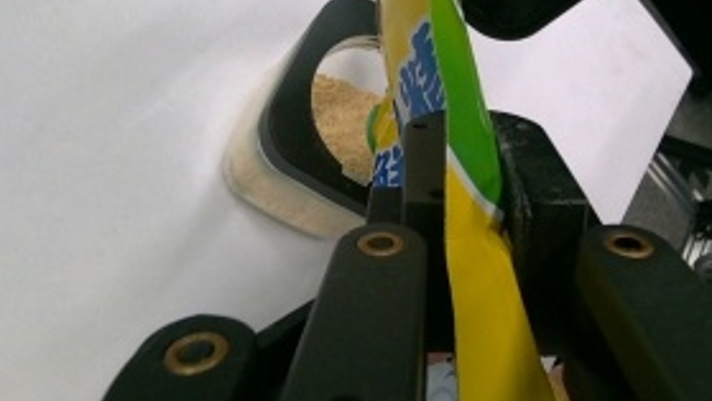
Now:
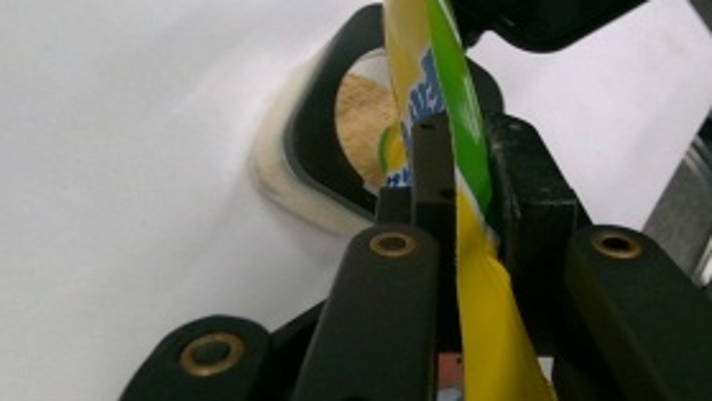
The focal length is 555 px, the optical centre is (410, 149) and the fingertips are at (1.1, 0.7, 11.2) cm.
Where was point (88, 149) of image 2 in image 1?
[54, 154]
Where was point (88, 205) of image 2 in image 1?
[54, 212]
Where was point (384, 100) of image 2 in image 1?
[355, 102]
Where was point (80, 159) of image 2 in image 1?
[46, 164]
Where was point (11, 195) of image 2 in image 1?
out of view
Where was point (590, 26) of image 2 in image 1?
[556, 11]
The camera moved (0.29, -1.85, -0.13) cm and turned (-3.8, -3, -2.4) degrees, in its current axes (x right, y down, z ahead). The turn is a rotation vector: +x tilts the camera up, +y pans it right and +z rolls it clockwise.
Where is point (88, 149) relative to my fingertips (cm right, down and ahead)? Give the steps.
Same point in image 1: (54, 154)
Lens distortion: small
With the camera's turn undone = (54, 154) rotated by (3.8, 3, 2.4) degrees = (94, 104)
Parallax in y = 104 - 149 = -45 px
Pixels from centre = 104 - 149 = -45 px
Depth = (focal length * move down - pixels from centre * move ahead) / parallax = (555 * (-1.85) - (-45) * (-0.13)) / (-45) = (-1026.75 - 5.85) / (-45) = -1032.6 / (-45) = 22.9 cm
Right of the camera: about -13.5 cm
Down from the camera: about 0.0 cm
Offset = (right, down, depth) - fingertips = (-13.5, 0.0, 22.9) - (1.1, 0.7, 11.2) = (-14.6, -0.7, 11.7) cm
Would the fingertips close on that exact spot? no
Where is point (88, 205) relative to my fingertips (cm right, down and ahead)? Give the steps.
Same point in image 1: (54, 212)
Lens distortion: small
With the camera's turn undone = (54, 212) rotated by (3.8, 3, 2.4) degrees = (94, 160)
Parallax in y = 160 - 205 = -45 px
Pixels from centre = 160 - 149 = 11 px
Depth = (focal length * move down - pixels from centre * move ahead) / parallax = (555 * (-1.85) - 11 * (-0.13)) / (-45) = (-1026.75 - (-1.43)) / (-45) = -1025.32 / (-45) = 22.8 cm
Right of the camera: about -13.4 cm
Down from the camera: about 2.3 cm
Offset = (right, down, depth) - fingertips = (-13.4, 2.3, 22.8) - (1.1, 0.7, 11.2) = (-14.5, 1.6, 11.6) cm
Would the fingertips close on that exact spot? no
